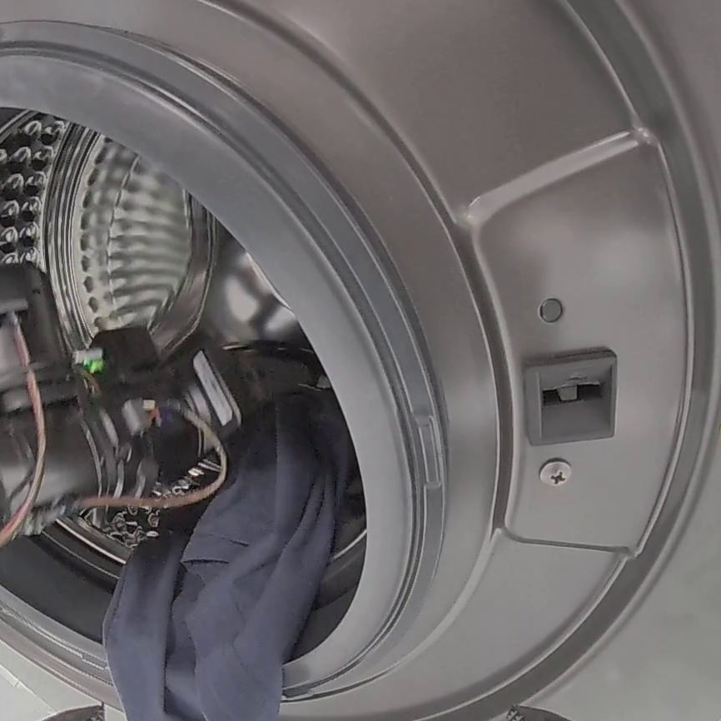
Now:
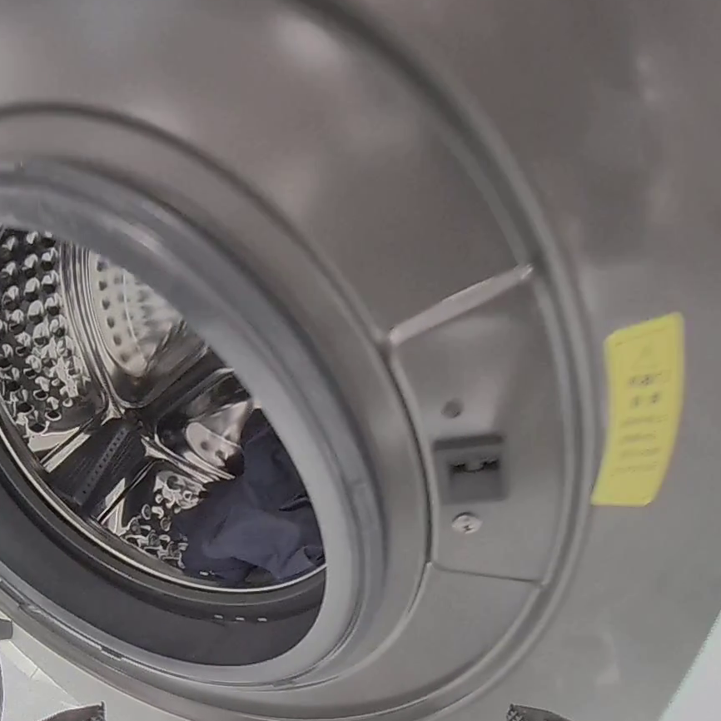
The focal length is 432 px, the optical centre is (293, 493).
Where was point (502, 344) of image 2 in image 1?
[614, 226]
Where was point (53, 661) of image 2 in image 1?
[31, 672]
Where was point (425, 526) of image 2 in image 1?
[500, 480]
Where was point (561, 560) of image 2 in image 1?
[662, 517]
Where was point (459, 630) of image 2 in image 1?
[525, 617]
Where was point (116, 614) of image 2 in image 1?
[101, 618]
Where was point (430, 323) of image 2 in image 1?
[524, 192]
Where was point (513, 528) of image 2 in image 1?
[610, 477]
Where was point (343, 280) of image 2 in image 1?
[416, 139]
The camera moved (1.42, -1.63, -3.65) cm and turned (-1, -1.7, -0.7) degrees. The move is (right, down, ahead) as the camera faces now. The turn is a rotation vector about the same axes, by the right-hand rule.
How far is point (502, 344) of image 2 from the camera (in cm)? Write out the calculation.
Same point in image 1: (614, 226)
Lens distortion: too large to triangulate
Depth by eye ≈ 9.8 cm
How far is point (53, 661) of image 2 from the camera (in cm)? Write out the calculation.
Same point in image 1: (31, 672)
Lens distortion: too large to triangulate
Depth by eye ≈ 40.0 cm
